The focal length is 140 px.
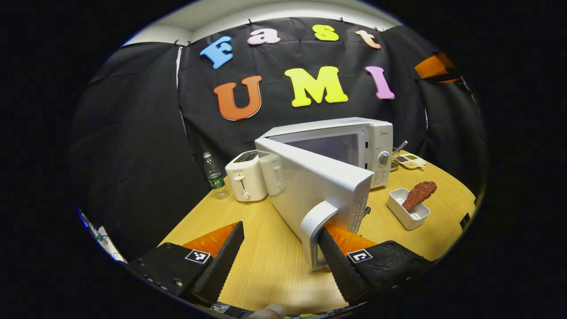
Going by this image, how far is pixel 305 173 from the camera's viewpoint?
0.16 m

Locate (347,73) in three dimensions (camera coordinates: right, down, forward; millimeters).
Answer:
(410, -632, 666)

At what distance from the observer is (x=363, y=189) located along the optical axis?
4.12 inches

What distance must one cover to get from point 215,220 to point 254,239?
17.3 centimetres

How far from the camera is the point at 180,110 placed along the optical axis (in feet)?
2.23

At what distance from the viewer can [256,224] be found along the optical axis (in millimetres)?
368

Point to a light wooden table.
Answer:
(266, 266)

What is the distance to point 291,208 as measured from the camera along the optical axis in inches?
10.14

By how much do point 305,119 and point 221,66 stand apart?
2.267 ft

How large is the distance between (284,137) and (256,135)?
1.524ft

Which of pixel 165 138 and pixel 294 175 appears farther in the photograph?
pixel 165 138

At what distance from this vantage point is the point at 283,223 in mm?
359

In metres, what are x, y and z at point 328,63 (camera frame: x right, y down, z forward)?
(0.286, -0.707, 0.657)

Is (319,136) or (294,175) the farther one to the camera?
(319,136)

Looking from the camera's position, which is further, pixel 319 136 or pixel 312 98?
pixel 312 98

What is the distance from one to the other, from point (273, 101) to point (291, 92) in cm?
12.5

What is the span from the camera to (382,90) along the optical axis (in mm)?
631

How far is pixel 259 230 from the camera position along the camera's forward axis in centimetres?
34.1
